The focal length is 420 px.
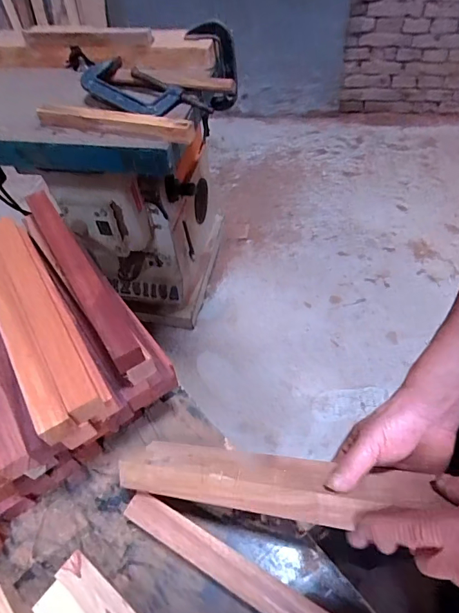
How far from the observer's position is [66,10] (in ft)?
6.278

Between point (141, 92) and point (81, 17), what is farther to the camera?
point (81, 17)

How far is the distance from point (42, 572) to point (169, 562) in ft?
0.440

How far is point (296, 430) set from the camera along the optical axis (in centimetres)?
121.3

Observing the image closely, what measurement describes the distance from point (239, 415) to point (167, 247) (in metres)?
0.574

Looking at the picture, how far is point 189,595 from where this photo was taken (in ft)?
1.359

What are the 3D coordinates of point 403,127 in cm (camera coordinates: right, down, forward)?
(90.5, -93.2, 216.9)

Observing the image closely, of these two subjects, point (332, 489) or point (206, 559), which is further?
point (206, 559)

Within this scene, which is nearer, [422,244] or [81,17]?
[422,244]

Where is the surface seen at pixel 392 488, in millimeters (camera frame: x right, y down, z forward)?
(143, 160, 365)

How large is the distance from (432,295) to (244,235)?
2.467 feet

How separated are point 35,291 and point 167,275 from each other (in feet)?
3.087

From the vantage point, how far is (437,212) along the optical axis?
1.803 m

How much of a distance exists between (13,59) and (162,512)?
3.514 ft

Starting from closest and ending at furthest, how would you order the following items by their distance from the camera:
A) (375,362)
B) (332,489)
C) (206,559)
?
(332,489) → (206,559) → (375,362)

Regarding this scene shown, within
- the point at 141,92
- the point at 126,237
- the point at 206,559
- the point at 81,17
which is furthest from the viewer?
the point at 81,17

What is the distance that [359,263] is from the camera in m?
1.625

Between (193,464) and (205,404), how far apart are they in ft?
2.783

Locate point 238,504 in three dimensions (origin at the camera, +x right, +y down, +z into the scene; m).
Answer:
(0.009, 0.188, 0.397)

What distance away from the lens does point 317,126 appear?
2222mm

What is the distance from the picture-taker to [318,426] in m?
1.217

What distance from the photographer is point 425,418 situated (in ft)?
1.224

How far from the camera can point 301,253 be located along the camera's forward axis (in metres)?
1.676
